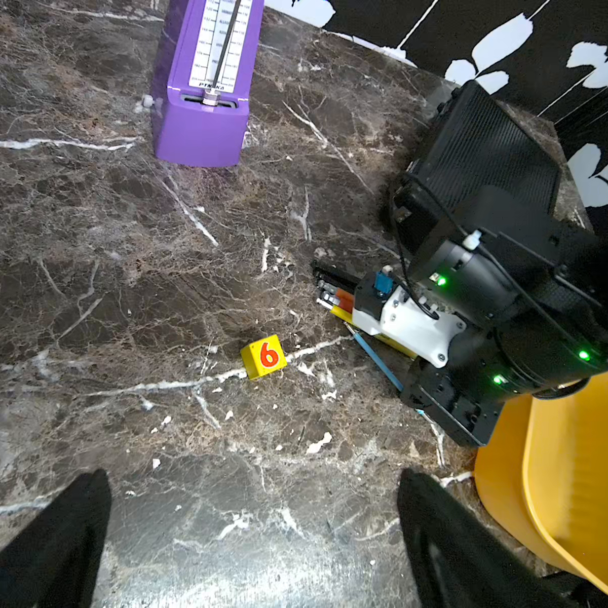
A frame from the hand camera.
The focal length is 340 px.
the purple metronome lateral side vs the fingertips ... Left.
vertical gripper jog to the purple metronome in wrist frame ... Up 14.1 centimetres.
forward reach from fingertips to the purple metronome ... 26.7 centimetres.
